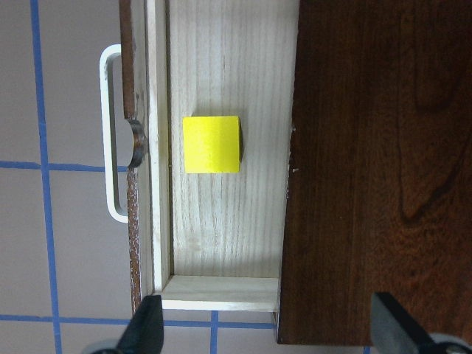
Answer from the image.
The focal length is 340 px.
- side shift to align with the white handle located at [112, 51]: 12.4 centimetres to the left
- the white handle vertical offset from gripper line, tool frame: 15.1 centimetres up
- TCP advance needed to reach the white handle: 15.6 centimetres
